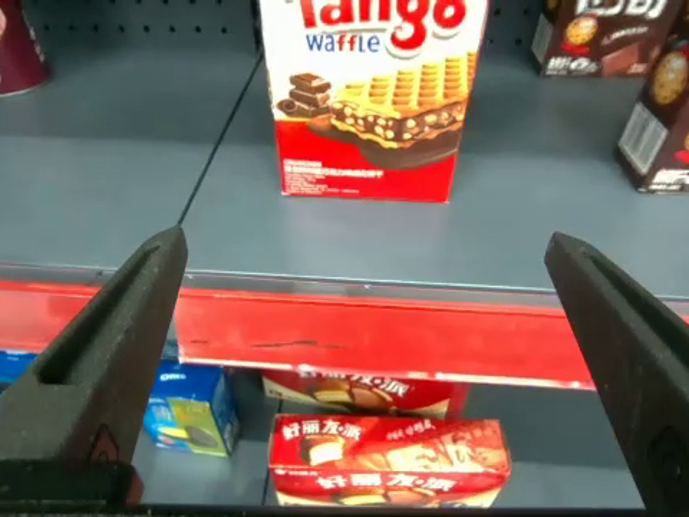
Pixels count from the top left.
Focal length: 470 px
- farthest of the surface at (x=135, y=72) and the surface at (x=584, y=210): The surface at (x=135, y=72)
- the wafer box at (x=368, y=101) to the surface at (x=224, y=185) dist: 4 inches
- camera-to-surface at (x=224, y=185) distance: 11 inches
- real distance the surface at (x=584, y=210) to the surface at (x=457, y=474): 12 inches
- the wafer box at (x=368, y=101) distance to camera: 9 inches
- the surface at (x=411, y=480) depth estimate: 19 inches
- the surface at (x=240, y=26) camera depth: 17 inches
